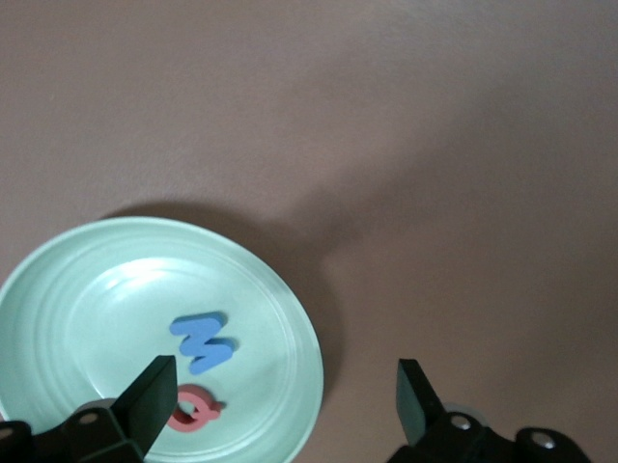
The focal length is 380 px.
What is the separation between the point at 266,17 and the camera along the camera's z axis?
202 mm

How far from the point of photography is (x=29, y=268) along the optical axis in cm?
20.7

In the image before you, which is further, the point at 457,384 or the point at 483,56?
the point at 457,384

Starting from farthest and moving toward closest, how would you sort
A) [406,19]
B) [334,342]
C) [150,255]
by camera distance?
[334,342]
[150,255]
[406,19]

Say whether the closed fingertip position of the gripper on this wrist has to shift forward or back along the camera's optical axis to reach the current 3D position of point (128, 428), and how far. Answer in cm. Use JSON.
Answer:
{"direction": "back", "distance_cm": 5.2}

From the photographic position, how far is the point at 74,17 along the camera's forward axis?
0.654 ft

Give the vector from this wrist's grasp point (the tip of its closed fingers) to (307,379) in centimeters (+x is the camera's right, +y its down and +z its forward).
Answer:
(0.7, 2.8, 6.9)

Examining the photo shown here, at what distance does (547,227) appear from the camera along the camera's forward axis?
0.235 metres

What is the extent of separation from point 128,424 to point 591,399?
305mm

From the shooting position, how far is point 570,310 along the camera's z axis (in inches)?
9.81

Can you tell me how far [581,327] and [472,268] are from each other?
0.299ft

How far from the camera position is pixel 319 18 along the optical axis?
203 millimetres

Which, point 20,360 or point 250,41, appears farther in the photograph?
point 20,360

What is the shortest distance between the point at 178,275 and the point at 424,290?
156 mm

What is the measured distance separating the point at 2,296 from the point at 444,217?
26.0 centimetres

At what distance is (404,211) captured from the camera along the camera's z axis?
230 millimetres

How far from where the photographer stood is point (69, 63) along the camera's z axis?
0.671 feet

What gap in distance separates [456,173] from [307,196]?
0.298ft

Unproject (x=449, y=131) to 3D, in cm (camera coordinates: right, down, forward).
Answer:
(8.1, -6.1, 21.9)

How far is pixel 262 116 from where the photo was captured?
0.214 meters

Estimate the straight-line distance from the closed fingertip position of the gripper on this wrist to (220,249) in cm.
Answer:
8.5

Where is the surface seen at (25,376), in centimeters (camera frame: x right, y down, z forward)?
(-18.1, 8.9, 23.5)

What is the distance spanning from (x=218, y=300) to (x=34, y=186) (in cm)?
12.8

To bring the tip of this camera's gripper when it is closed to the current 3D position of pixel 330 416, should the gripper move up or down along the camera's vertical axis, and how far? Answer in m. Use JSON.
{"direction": "down", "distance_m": 0.066}

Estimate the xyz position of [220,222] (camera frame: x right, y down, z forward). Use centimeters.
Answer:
(-5.6, -0.8, 22.8)

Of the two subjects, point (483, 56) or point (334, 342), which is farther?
point (334, 342)

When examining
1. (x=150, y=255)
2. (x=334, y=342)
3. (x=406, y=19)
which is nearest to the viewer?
(x=406, y=19)
